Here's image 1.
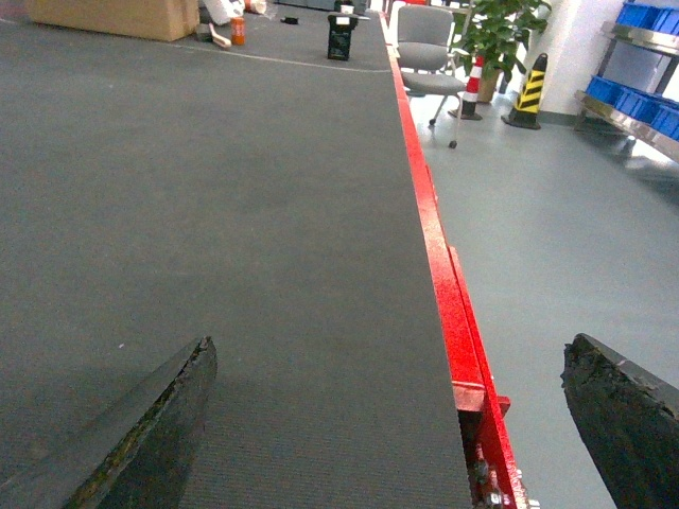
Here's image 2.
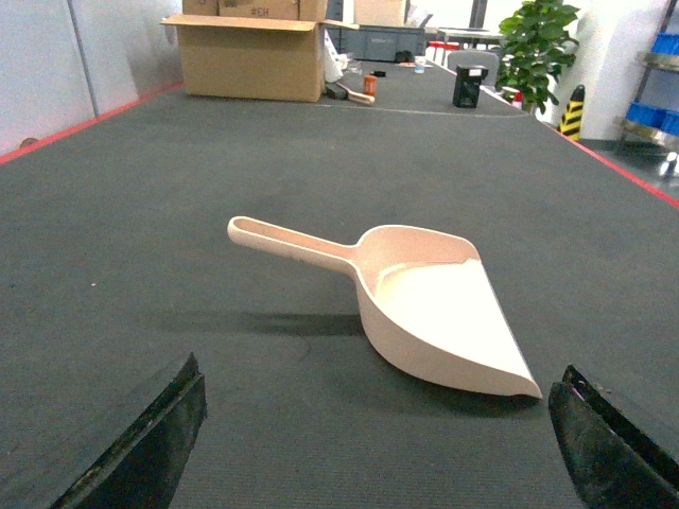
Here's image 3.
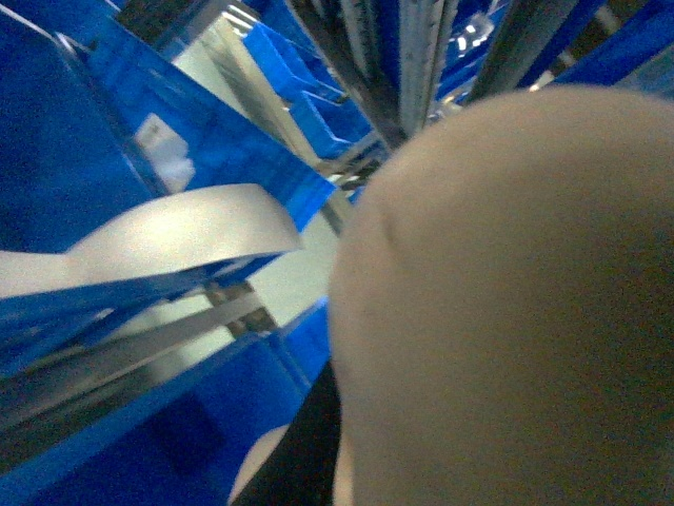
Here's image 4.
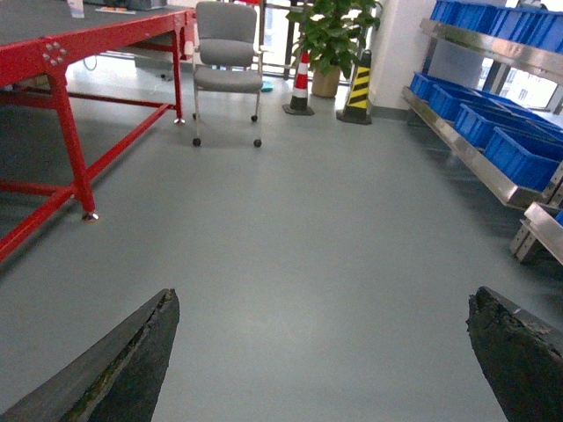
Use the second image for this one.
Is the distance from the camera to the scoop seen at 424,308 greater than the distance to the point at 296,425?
Yes
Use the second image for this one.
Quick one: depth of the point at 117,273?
50.5 cm
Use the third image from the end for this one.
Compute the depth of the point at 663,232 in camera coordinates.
65.2 cm
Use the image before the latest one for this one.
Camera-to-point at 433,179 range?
6.4 cm
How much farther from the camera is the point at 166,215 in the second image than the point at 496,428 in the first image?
34.0 cm
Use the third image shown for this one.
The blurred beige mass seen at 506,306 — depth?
5.5 cm
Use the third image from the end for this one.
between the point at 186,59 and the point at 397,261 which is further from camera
The point at 186,59
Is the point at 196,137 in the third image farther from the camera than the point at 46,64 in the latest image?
No
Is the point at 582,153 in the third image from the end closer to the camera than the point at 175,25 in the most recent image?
Yes
